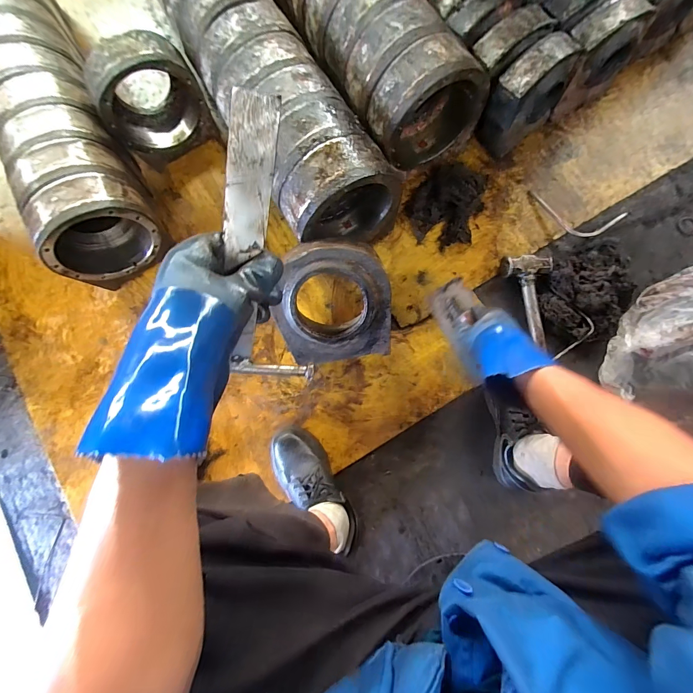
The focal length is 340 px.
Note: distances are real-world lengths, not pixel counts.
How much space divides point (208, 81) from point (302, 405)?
0.71 meters

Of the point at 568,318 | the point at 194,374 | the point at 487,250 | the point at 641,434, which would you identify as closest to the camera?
the point at 194,374

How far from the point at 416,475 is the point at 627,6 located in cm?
96.5

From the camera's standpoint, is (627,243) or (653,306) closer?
(653,306)

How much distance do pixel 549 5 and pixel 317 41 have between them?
457mm

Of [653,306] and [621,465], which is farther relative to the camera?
[653,306]

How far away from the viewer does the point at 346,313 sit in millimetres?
797

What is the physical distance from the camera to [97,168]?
0.69m

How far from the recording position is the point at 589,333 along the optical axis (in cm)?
71.4

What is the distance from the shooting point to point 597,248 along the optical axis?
0.72 metres

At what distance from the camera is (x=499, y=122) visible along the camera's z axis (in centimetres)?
71.2

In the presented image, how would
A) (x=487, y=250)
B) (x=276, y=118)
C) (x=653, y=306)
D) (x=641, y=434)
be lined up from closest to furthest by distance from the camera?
(x=276, y=118) → (x=641, y=434) → (x=653, y=306) → (x=487, y=250)

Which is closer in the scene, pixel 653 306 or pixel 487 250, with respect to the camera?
pixel 653 306

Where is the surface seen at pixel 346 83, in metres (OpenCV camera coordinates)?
(0.001, -0.537, 0.701)

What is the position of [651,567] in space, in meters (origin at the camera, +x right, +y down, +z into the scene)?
(0.223, 0.162, 0.251)

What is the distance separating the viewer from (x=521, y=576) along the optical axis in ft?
1.27

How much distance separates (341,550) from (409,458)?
225mm

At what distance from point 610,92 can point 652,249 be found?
0.39 m

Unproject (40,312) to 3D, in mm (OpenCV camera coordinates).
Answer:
(-754, -83, 843)

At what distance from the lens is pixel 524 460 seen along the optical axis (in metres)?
0.61

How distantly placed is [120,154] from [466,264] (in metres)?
0.81

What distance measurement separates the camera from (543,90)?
2.108 ft

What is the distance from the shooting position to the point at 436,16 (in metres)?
0.62
